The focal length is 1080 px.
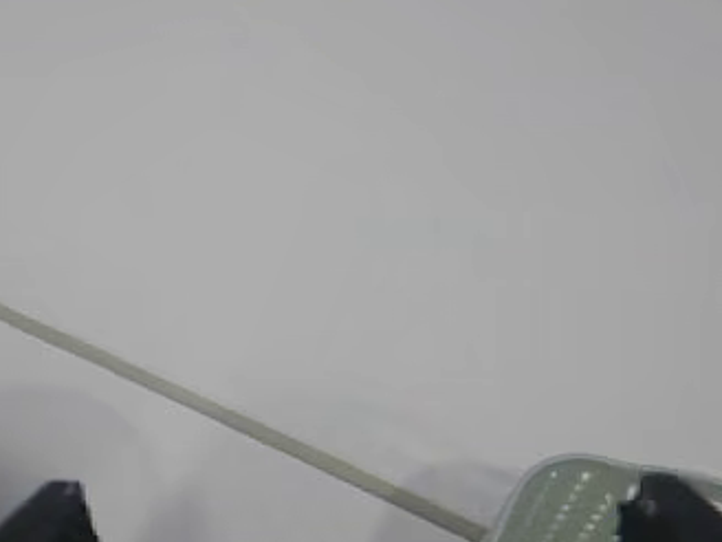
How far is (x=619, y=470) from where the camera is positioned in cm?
34.6

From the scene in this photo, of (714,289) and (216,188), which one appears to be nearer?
(216,188)

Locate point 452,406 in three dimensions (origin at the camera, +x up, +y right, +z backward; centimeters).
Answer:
(-5.9, 4.0, -47.0)

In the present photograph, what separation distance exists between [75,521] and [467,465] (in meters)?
0.36

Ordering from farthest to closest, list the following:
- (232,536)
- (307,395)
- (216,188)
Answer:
(216,188)
(307,395)
(232,536)

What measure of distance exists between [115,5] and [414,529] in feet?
1.14

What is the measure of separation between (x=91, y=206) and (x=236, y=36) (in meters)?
0.17

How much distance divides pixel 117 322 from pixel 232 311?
0.166 ft

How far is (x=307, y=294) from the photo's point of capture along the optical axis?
0.49 metres

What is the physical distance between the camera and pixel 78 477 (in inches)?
15.31

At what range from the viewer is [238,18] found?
2.078 feet

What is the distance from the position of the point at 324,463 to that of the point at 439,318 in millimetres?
108

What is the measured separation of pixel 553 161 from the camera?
0.63 meters

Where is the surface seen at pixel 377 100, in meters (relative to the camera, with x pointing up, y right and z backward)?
(0.098, 0.009, -0.618)

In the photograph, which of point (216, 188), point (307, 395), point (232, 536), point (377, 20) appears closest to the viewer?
point (232, 536)

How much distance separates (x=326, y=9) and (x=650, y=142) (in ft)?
0.71

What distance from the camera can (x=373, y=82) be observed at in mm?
630

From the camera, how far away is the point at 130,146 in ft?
1.72

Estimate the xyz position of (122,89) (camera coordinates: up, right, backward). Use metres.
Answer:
(0.093, -0.122, -0.555)

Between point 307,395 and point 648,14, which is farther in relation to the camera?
point 648,14

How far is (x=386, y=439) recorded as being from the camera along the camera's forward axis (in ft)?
1.46

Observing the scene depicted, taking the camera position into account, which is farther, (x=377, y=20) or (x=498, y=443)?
(x=377, y=20)

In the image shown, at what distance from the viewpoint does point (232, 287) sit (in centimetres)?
47.9
